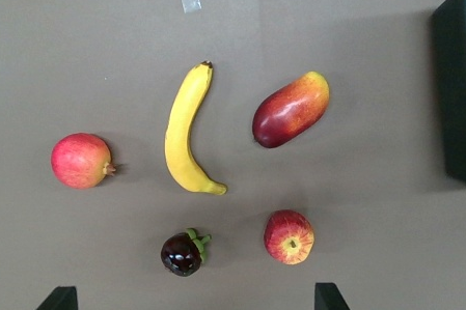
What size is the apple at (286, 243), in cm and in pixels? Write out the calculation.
Real size ~ 7.1 cm
Opposite edges: (281, 261), (297, 212)
Size in pixels = sqrt((297 - 281)**2 + (261 - 212)**2) = 52 px
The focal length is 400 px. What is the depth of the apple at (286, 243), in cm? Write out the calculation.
Distance = focal length * real size / size in pixels = 400 * 7.1 / 52 = 54.6 cm
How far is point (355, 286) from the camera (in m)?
0.62
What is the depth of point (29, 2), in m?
0.56
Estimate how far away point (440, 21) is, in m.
0.52
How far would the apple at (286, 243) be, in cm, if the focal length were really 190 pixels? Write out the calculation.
Distance = focal length * real size / size in pixels = 190 * 7.1 / 52 = 25.9 cm
